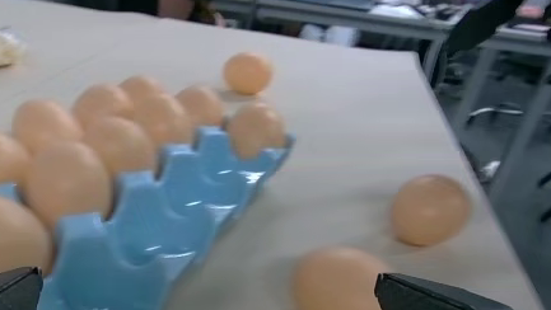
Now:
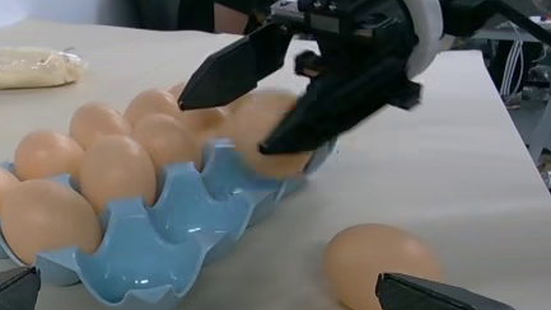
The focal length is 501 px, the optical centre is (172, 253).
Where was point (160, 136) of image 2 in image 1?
[114, 140]
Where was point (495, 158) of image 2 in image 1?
[440, 166]
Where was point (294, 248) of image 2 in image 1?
[256, 264]
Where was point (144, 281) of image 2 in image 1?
[103, 309]
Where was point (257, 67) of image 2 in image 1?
moved
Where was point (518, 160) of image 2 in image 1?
[461, 170]
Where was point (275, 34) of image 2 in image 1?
moved
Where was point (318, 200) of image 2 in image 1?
[276, 209]
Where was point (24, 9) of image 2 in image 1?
out of view
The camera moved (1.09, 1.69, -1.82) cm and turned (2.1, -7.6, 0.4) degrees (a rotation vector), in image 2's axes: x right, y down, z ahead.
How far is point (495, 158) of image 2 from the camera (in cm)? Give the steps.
In image 1: (440, 166)
Lens distortion: too large to triangulate
Depth by eye ≈ 36.6 cm
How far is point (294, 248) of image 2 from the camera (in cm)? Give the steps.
In image 1: (256, 264)
Lens distortion: small
Corrected for the turn = (256, 264) rotated by (-2.1, 7.6, -0.4) degrees = (327, 282)
Disparity in y = 282 − 248 = 34 px
Pixels from centre = 282 − 253 = 29 px
Depth = (focal length × move down − pixels from centre × move ahead) / disparity = (501 × 1.69 − 29 × (-1.82)) / 34 = (846.69 − (-52.78)) / 34 = 899.47 / 34 = 26.5 cm
